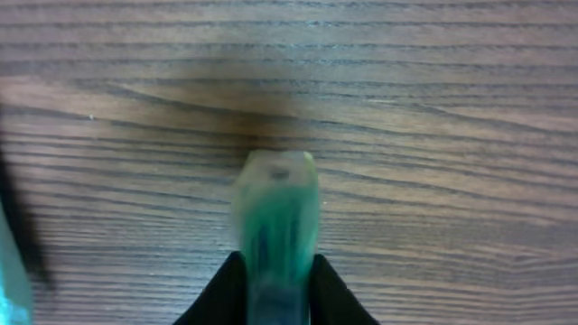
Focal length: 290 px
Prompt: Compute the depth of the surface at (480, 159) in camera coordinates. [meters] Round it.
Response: It's about 0.14 m away.

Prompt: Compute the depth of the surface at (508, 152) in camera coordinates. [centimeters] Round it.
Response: The surface at (508, 152) sits about 14 cm away.

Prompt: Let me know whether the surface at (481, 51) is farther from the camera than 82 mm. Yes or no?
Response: Yes.

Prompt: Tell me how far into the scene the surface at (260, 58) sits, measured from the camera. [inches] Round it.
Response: 5 in from the camera.

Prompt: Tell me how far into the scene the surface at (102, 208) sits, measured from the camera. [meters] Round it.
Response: Approximately 0.13 m.

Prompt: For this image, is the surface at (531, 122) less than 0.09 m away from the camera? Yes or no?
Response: No.

